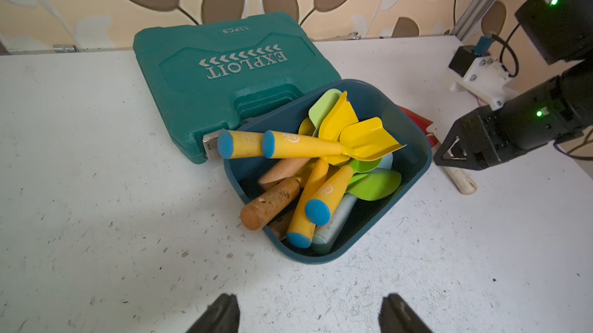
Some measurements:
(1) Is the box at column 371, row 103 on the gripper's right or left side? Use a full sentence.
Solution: Relative to the gripper, the box at column 371, row 103 is on the right.
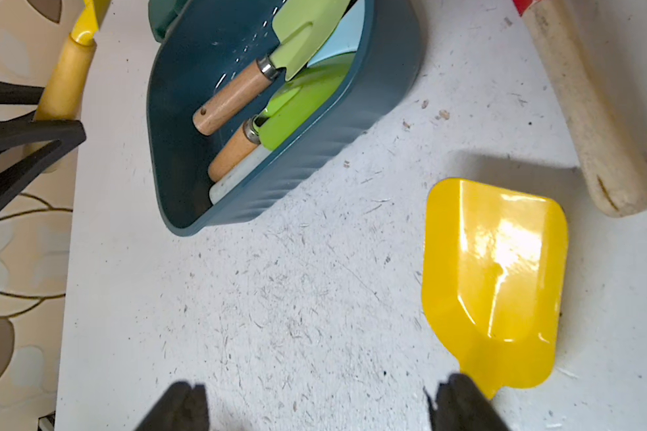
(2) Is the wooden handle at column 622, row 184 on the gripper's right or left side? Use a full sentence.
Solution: Relative to the gripper, the wooden handle at column 622, row 184 is on the right.
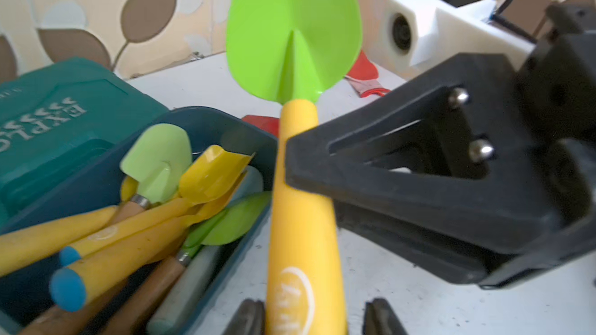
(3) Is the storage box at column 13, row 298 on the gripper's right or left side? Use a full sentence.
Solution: Relative to the gripper, the storage box at column 13, row 298 is on the left.
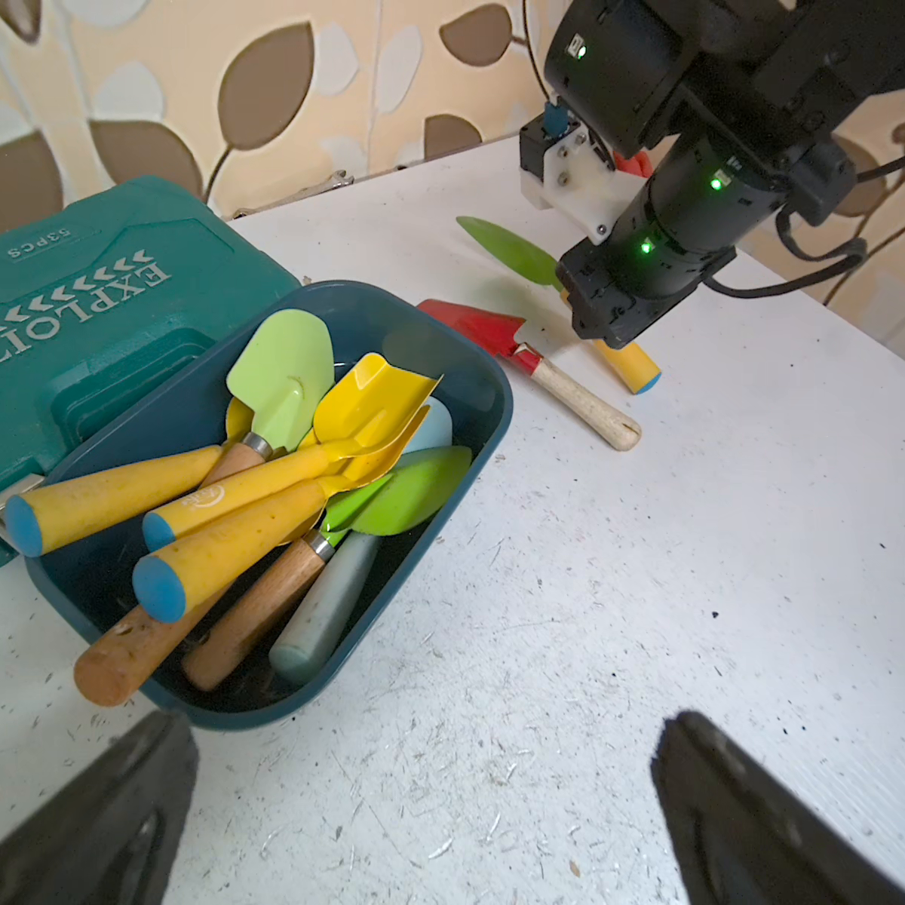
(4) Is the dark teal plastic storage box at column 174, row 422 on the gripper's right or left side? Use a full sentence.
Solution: Relative to the gripper, the dark teal plastic storage box at column 174, row 422 is on the left.
